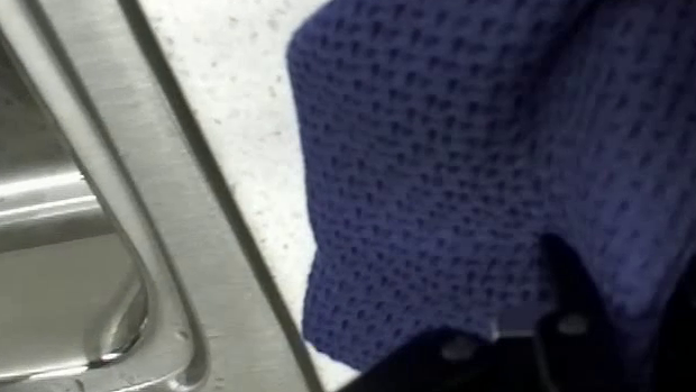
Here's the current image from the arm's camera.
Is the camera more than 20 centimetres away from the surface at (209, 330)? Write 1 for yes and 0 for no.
1

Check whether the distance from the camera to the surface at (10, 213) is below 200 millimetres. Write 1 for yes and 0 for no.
0

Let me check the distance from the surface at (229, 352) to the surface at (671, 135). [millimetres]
242 millimetres.

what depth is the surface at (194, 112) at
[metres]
0.278 metres.

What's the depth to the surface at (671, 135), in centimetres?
12.7 centimetres.

